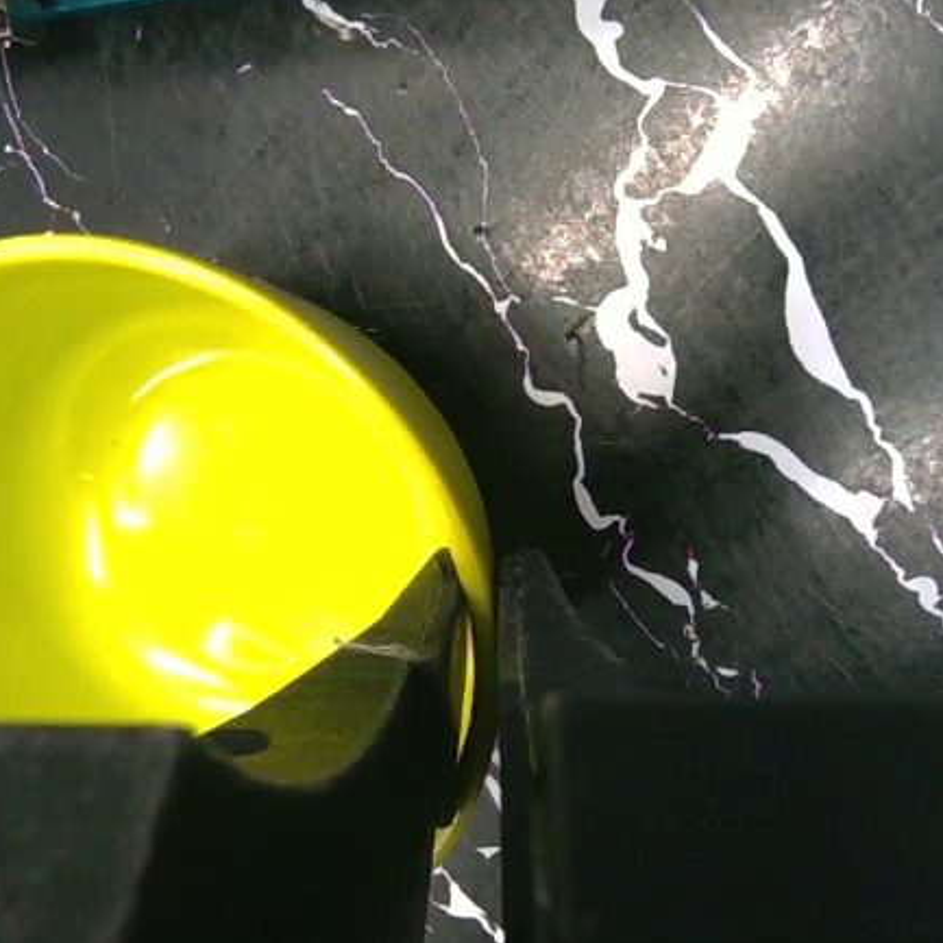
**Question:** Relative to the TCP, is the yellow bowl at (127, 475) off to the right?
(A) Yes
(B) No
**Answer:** B

